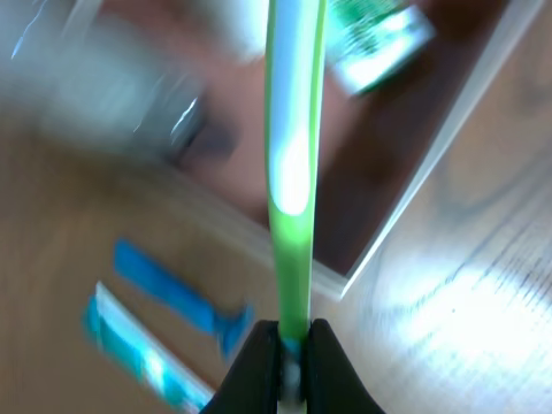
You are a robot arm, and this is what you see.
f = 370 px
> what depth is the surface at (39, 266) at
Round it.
30 cm
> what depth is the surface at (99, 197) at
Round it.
29 cm
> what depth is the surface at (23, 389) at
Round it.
30 cm
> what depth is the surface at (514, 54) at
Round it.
26 cm
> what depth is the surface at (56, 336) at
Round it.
30 cm
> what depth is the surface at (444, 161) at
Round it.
26 cm
